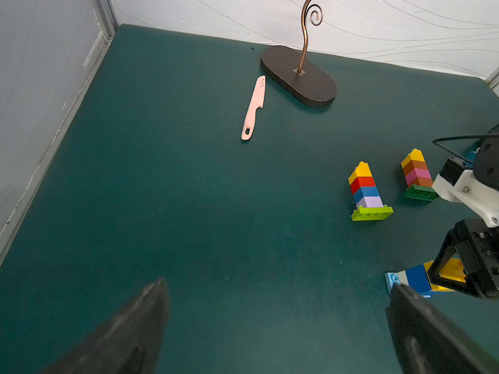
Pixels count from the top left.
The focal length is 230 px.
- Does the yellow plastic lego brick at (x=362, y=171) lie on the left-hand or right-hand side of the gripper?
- right
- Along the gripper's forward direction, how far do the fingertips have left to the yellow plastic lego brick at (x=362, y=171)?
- 0.317 m
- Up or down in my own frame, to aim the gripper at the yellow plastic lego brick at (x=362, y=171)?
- down
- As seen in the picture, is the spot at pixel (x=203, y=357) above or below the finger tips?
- below
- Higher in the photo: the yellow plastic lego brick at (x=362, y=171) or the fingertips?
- the yellow plastic lego brick at (x=362, y=171)
